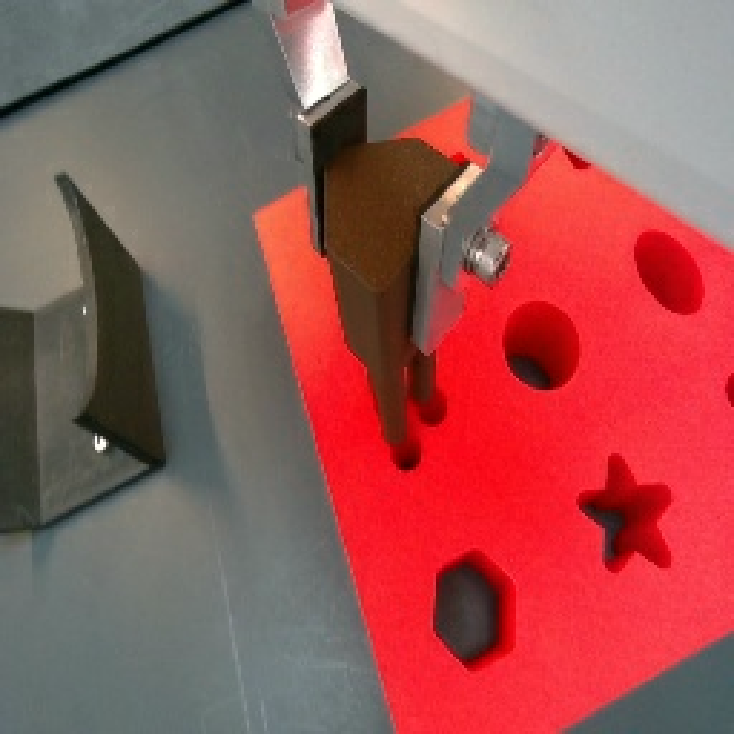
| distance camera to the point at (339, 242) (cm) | 12.6 |
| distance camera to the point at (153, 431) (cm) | 26.5 |
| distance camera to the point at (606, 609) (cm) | 17.4 |
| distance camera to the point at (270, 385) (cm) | 27.7 |
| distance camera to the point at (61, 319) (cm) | 30.4 |
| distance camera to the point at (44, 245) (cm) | 33.5 |
